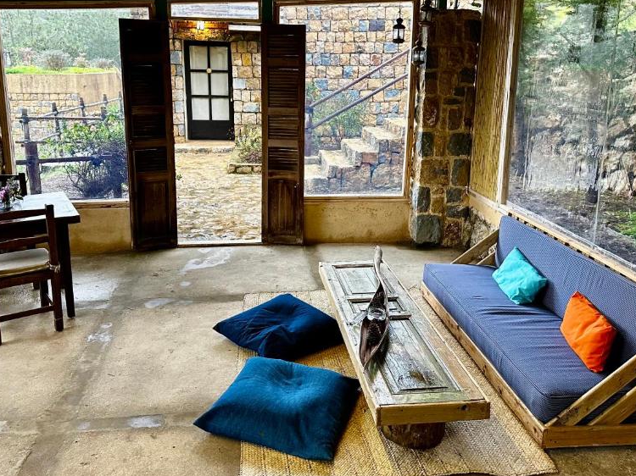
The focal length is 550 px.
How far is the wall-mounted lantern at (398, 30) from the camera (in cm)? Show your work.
Edges: (398, 16), (398, 44)
Physical size ≈ 27.8 cm
Size in pixels = 44 - 16 = 28 px
Depth = focal length · physical size / size in pixels = 550 · 27.8 / 28 = 546.1 cm
